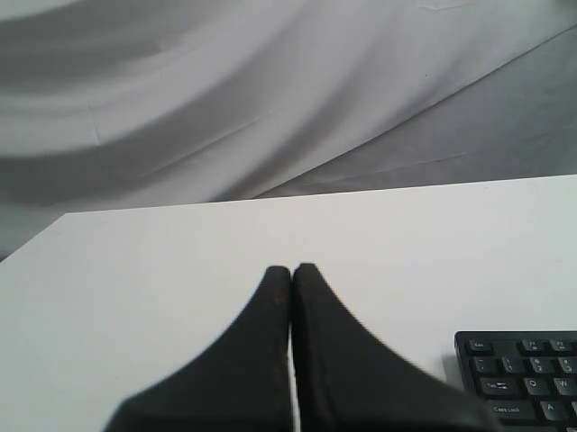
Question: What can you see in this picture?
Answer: A white table with part of a black keyboard on it, a pale draped fabric behind, and dark gripper fingers in front.

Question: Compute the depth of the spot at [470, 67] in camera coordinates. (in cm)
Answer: Looking through the camera, the spot at [470, 67] is about 102.7 cm away.

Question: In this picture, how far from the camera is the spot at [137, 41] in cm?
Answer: The spot at [137, 41] is at a depth of 101.8 cm.

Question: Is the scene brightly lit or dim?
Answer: Brightly lit

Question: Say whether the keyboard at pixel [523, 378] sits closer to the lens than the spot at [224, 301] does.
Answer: Yes.

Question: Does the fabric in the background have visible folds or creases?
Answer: Yes, it does

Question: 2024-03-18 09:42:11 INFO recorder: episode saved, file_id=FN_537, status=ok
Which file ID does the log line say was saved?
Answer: The log line gives the file ID as FN_537.

